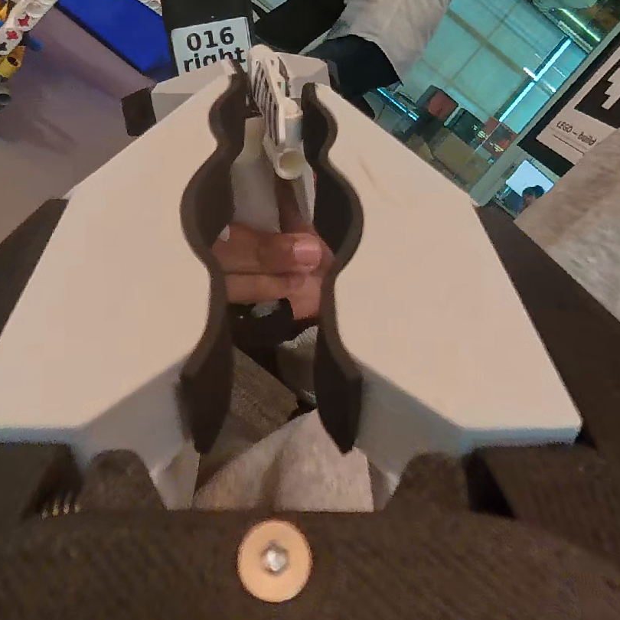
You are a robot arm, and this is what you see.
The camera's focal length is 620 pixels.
**Quick one: depth of the spot at (437, 479)? A rough figure will do.**
About 66 mm

**How far into the scene is the spot at (11, 169), counting from the camera? A rough figure will do.**
About 262 mm

**how far away is the spot at (94, 416) from the spot at (194, 380)
A rough figure will do.**
About 11 mm

**How far does the camera sit from the spot at (71, 282)? A rough figure will do.**
About 81 mm

